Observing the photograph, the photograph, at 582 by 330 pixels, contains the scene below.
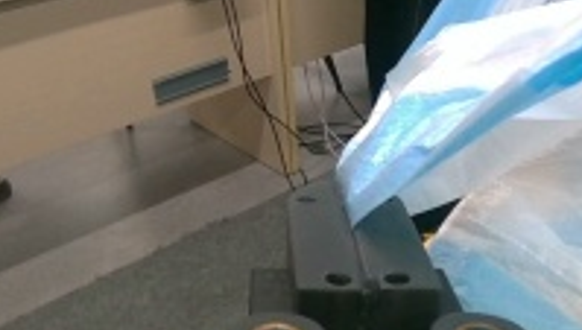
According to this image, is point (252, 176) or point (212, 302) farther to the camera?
point (252, 176)

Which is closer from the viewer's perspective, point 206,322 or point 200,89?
point 206,322

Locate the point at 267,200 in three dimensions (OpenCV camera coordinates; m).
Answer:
(-0.068, 0.099, 1.769)

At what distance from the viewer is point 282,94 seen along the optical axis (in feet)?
5.800

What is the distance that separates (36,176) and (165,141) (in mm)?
423

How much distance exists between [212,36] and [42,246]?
70.4cm

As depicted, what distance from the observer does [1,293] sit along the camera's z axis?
58.33 inches

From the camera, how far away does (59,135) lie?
1.419 metres

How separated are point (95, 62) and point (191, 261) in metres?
0.518

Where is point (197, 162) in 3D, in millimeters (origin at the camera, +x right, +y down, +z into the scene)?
(-296, -7, 1987)

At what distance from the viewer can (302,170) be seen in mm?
1889

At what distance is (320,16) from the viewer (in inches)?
69.01

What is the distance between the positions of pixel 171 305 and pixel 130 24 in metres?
0.636

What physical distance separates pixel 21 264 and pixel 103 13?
2.206ft

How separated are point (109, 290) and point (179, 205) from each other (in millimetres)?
370

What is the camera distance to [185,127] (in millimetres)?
2218

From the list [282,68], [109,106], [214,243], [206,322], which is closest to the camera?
[206,322]

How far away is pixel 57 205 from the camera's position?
1.807m

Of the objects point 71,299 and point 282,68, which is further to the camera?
point 282,68

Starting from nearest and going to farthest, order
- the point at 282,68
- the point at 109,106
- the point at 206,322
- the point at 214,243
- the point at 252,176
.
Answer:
1. the point at 206,322
2. the point at 109,106
3. the point at 214,243
4. the point at 282,68
5. the point at 252,176

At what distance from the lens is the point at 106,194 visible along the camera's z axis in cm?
185.5

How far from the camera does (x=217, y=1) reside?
1.546 m

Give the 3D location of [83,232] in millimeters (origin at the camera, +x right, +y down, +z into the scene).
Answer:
(-559, 181, 1680)
